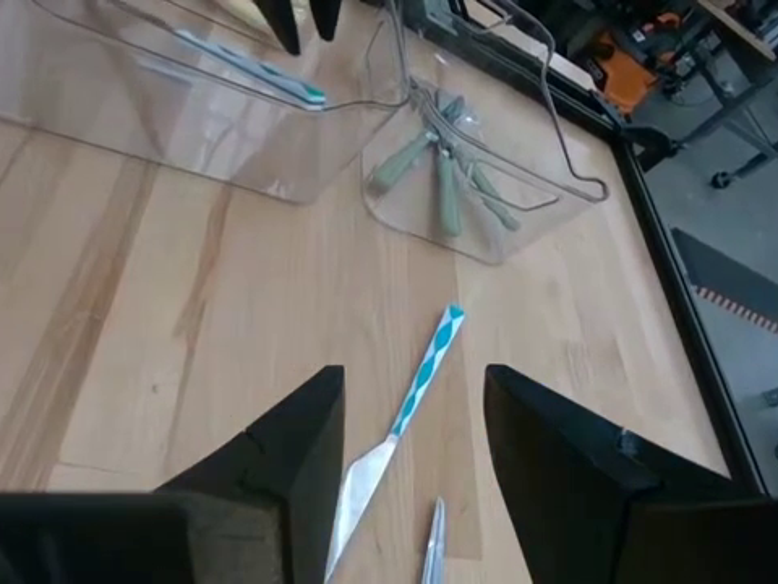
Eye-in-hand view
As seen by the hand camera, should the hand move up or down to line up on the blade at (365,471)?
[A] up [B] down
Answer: B
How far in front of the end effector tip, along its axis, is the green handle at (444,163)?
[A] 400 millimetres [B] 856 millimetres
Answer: A
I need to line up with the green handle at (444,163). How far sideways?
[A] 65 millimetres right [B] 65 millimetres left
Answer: A
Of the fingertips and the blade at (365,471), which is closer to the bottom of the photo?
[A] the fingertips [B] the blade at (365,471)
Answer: B
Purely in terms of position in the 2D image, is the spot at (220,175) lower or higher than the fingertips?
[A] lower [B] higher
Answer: B
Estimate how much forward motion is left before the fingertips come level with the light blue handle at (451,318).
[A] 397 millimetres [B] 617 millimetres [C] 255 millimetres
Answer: C
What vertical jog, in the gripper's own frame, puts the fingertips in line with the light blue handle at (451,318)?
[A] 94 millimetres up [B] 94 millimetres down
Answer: B
